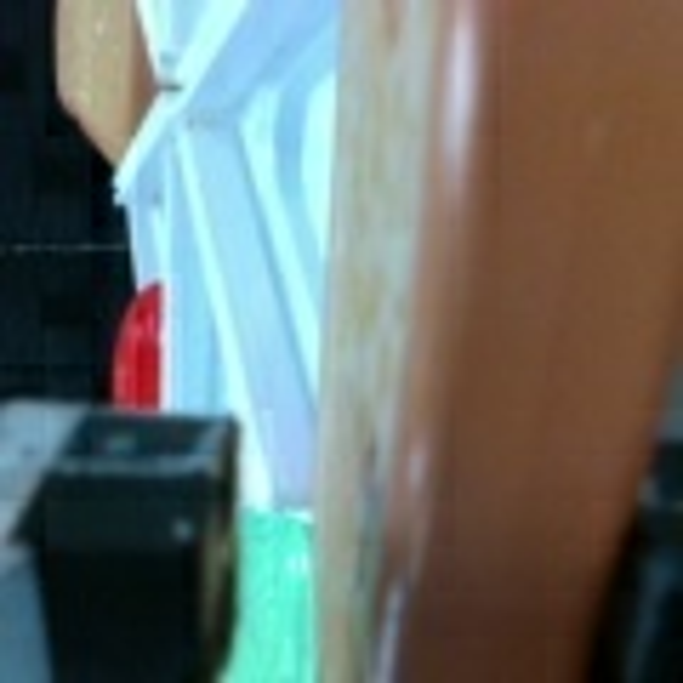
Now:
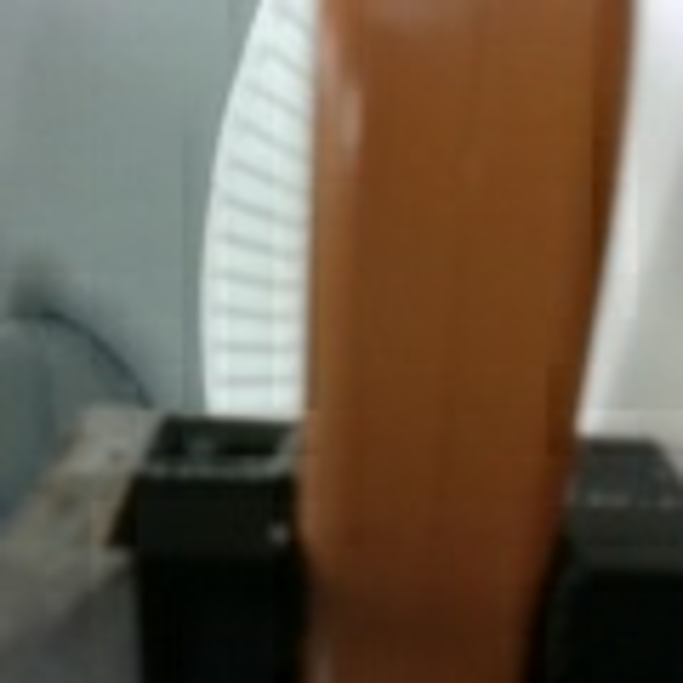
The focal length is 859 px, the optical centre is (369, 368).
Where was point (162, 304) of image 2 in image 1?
out of view
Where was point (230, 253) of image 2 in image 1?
out of view
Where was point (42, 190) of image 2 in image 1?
out of view
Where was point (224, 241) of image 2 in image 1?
out of view
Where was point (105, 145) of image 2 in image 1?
out of view
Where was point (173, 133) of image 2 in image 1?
out of view
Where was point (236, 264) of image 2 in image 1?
out of view
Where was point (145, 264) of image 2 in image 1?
out of view
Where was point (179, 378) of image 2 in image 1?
out of view
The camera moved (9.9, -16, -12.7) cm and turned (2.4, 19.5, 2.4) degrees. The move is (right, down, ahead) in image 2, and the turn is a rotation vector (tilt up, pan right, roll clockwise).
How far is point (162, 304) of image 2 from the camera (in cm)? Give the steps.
Same point in image 1: out of view, so can't triangulate
Estimated depth ≈ 27.5 cm
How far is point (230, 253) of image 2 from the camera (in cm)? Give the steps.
Same point in image 1: out of view, so can't triangulate
Estimated depth ≈ 21.1 cm
